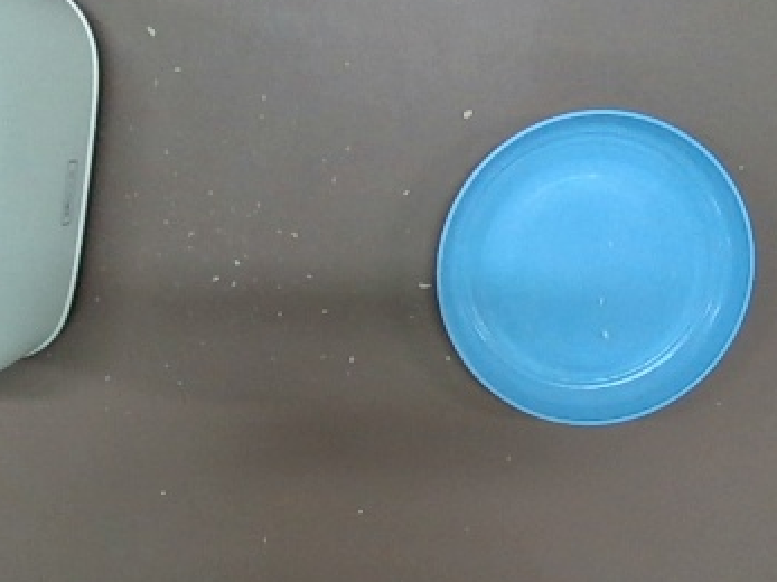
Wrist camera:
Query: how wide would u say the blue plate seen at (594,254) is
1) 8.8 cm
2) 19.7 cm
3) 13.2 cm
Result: 2
